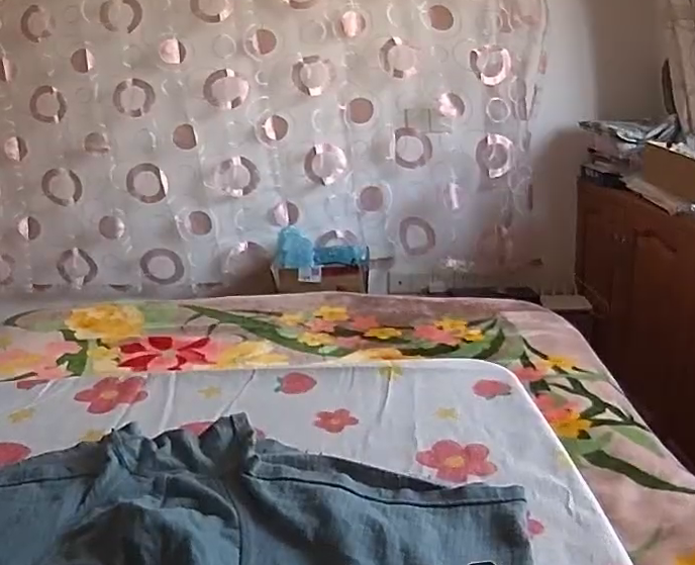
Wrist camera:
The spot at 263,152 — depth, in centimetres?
Roughly 210.3 cm
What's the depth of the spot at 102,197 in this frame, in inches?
Roughly 83.0 in
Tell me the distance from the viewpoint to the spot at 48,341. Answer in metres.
Roughly 1.329 m
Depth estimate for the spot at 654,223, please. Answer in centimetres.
Roughly 166.8 cm
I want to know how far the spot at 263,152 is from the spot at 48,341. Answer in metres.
Roughly 1.043 m
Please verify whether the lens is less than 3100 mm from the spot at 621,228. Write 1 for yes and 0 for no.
1
